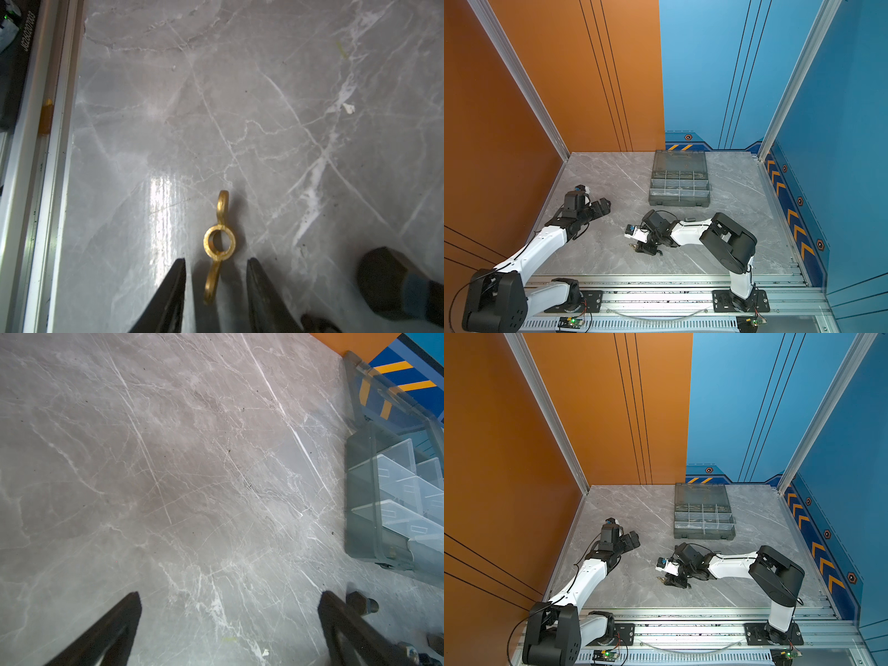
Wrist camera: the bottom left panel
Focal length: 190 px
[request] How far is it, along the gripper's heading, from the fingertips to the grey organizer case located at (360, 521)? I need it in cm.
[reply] 15.1
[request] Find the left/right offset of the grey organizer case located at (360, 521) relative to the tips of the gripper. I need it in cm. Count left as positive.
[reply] -18.1
